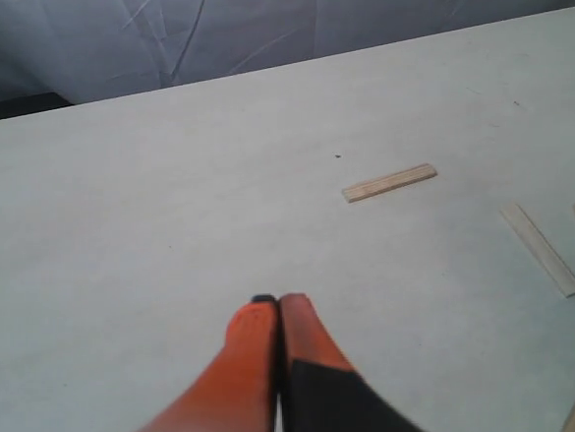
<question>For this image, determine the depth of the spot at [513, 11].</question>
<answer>911 millimetres</answer>
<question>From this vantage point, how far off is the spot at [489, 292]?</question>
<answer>470 millimetres</answer>
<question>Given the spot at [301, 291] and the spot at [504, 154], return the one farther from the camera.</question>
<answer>the spot at [504, 154]</answer>
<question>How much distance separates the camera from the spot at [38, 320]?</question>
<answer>444 millimetres</answer>
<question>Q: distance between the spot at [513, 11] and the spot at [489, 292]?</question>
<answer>673 millimetres</answer>
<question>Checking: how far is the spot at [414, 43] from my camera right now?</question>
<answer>744 millimetres</answer>
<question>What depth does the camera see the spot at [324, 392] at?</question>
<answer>77 millimetres</answer>
